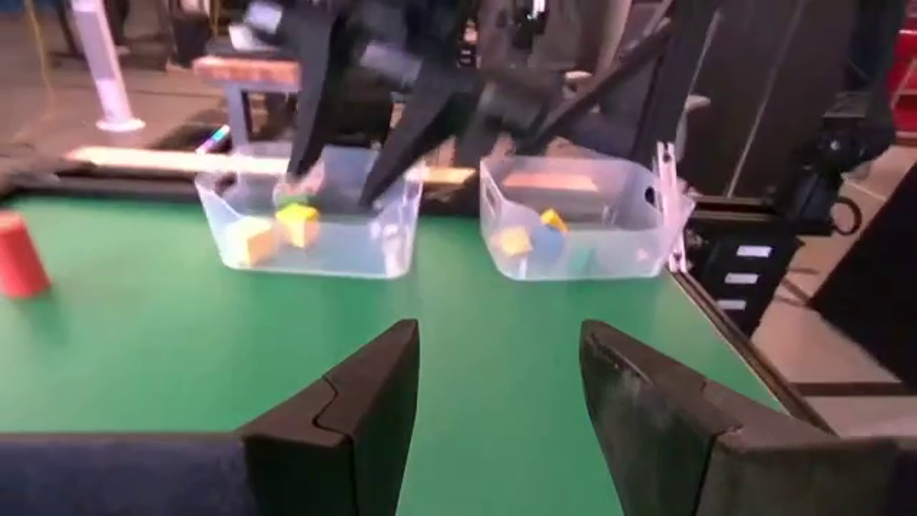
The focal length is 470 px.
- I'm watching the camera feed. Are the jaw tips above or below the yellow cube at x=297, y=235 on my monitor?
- The jaw tips appear below the yellow cube at x=297, y=235 in the frame.
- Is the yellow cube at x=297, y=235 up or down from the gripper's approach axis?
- Go down.
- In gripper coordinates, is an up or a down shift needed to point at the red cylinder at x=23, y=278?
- The gripper should go down.
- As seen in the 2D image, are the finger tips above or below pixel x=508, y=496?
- In the 2D image, the finger tips are above pixel x=508, y=496.
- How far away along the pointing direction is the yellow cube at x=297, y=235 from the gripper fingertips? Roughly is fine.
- Something like 0.30 m.
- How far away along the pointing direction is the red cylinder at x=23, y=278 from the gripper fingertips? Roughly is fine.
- Something like 0.24 m.
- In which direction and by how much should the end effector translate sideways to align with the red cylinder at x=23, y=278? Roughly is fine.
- It's 0.36 m left.
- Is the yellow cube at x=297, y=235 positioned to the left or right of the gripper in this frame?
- Left, I think.
